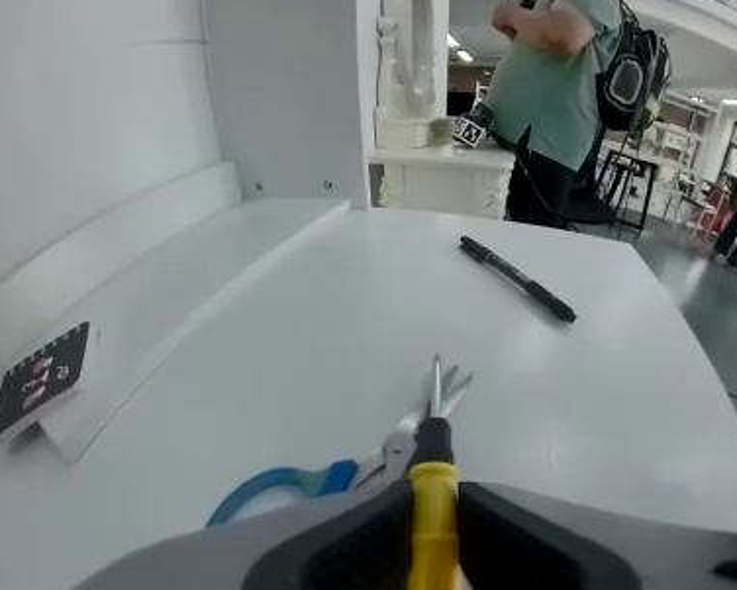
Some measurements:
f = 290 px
Question: Please tell me whether the person @ (553, 93) or the scissors @ (289, 489) is farther from the camera.
Answer: person

Question: Please tell me whether the point at (228, 216) or the point at (265, 351) is farther from the camera.
Answer: point at (228, 216)

Question: Please tell me whether the point at (342, 98) or the point at (471, 353) is farther from the camera.
Answer: point at (342, 98)

Question: Please tell me whether the point at (226, 457) or the point at (534, 126) is farther from the camera.
Answer: point at (534, 126)

Question: what is distance between the scissors @ (289, 489) and the person @ (553, 93)
Give it in cm.
Answer: 114.3

Question: Please report the distance between the lens and the point at (651, 253). Give it in cm.
Answer: 197.1

Question: What's the straight distance from the point at (534, 126) over to the point at (471, 353)? Give it in cm.
Answer: 100.0

